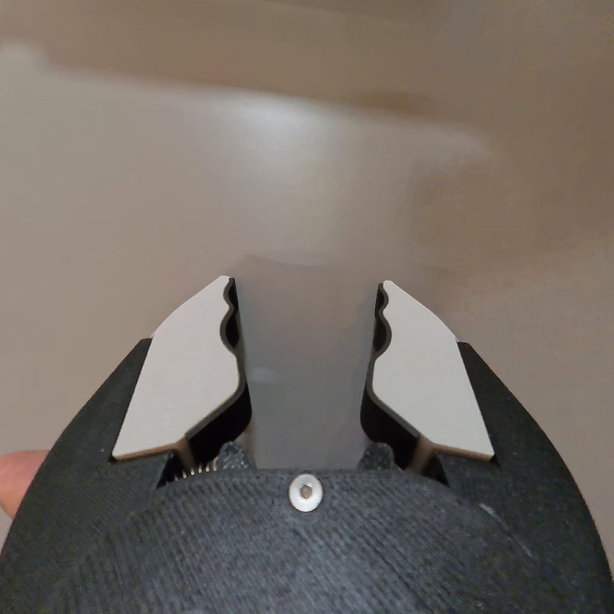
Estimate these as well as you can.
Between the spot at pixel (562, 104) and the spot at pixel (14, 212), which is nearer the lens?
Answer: The spot at pixel (14, 212).
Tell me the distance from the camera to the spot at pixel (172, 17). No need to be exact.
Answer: ~0.17 metres.
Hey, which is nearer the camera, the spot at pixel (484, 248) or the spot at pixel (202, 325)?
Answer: The spot at pixel (202, 325).
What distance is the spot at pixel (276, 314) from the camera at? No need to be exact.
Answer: ~0.14 metres.
